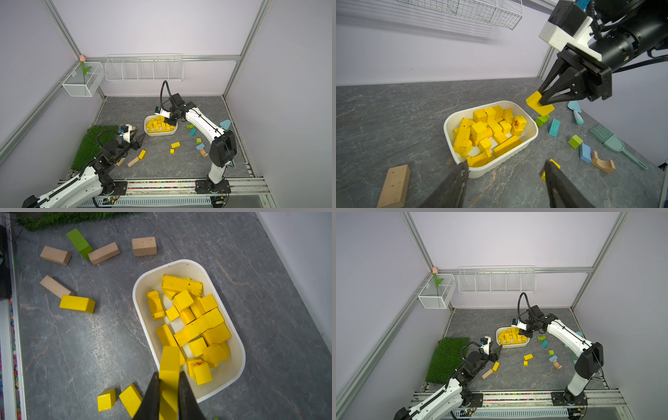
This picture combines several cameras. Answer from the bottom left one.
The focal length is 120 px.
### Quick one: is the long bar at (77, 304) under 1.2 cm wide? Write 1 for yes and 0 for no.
0

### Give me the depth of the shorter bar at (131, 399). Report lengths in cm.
23.8

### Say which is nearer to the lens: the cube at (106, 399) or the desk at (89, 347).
cube

